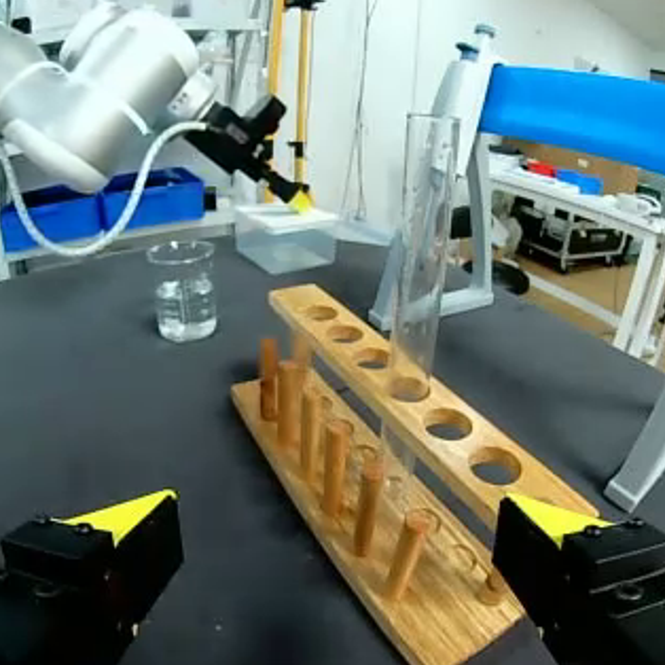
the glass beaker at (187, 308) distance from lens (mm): 393
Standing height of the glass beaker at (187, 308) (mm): 80
